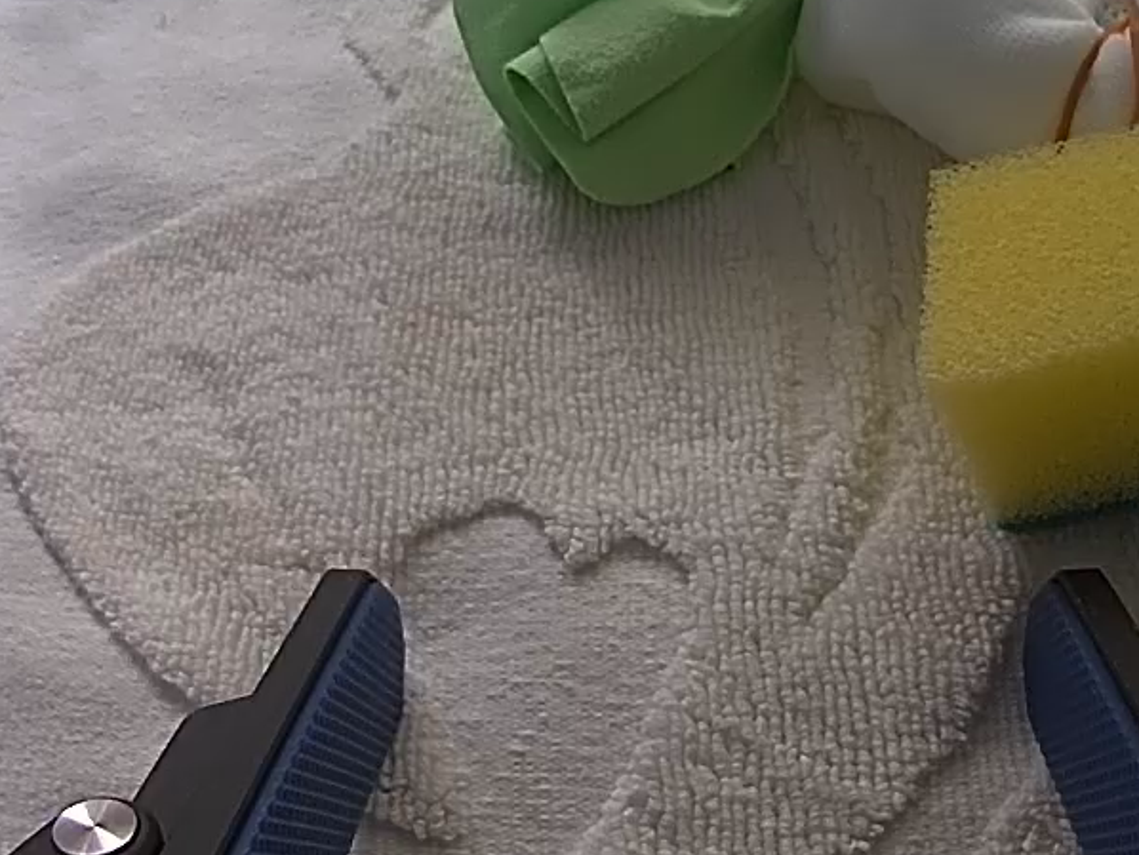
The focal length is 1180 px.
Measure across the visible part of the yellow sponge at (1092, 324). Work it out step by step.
Physical size ≈ 3.9 cm
Edge pixels: (1054, 147), (1131, 501)
Size in pixels = √((1131 − 1054)² + (501 − 147)²) = 362 px
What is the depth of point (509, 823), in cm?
10.8
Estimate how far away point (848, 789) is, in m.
0.11
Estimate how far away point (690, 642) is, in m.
0.12
